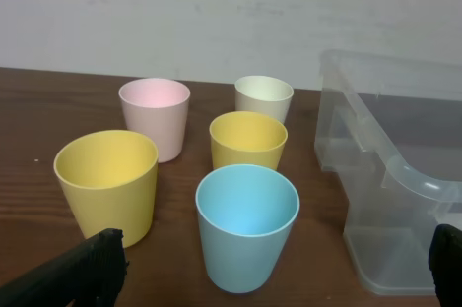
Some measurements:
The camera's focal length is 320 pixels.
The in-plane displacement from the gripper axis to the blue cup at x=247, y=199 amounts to 2 centimetres left and 10 centimetres down.
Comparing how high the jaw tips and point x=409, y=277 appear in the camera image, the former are higher.
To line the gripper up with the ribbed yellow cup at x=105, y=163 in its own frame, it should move 15 centimetres left and 8 centimetres down.
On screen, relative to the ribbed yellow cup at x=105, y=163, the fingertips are lower.
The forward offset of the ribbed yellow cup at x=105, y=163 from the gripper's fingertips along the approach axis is 18 centimetres.
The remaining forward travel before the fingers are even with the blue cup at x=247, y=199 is 15 centimetres.
